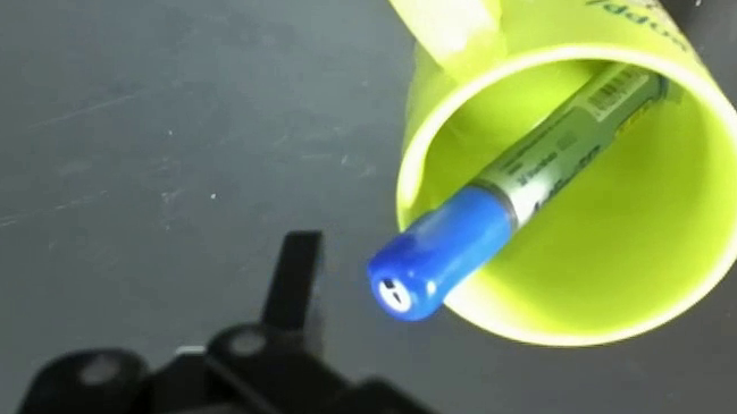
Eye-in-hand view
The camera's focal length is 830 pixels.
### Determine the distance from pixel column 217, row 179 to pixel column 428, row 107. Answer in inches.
Approx. 5.6 inches.

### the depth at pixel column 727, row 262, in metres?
Approx. 0.201 metres.

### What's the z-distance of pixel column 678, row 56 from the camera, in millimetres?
Approx. 185 millimetres.

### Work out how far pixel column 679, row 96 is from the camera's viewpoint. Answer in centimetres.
Approx. 23.8 centimetres.

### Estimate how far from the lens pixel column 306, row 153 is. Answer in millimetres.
Approx. 309 millimetres.

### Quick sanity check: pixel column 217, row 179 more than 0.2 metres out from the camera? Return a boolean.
True

